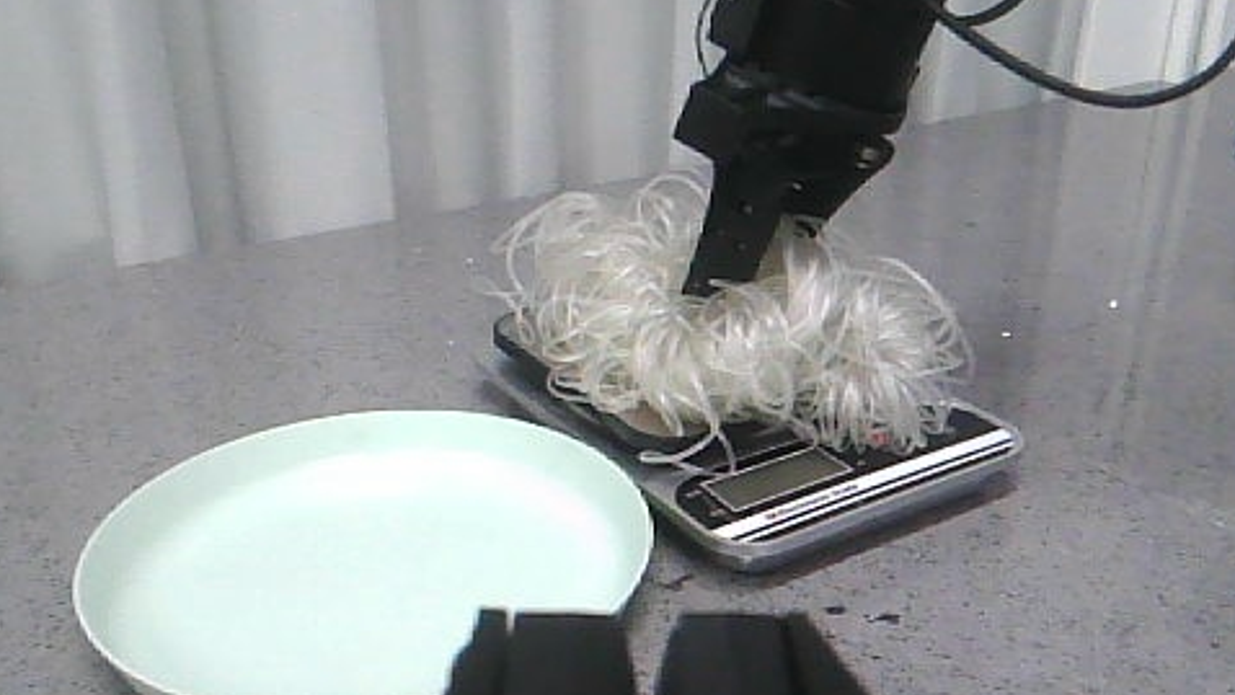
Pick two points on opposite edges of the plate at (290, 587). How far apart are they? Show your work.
True size ≈ 17.6 cm
Opposite edges: (82, 618), (649, 537)
Size in pixels = sqrt((649 - 82)^2 + (618 - 537)^2) = 573 px
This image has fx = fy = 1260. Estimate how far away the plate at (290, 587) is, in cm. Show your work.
Depth = focal length * true size / size in pixels = 1260 * 17.6 / 573 = 38.7 cm
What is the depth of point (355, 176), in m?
0.783
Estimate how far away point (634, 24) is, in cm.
87.6
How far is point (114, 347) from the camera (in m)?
0.615
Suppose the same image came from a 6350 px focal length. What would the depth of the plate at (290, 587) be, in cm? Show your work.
Depth = focal length * true size / size in pixels = 6350 * 17.6 / 573 = 195.0 cm
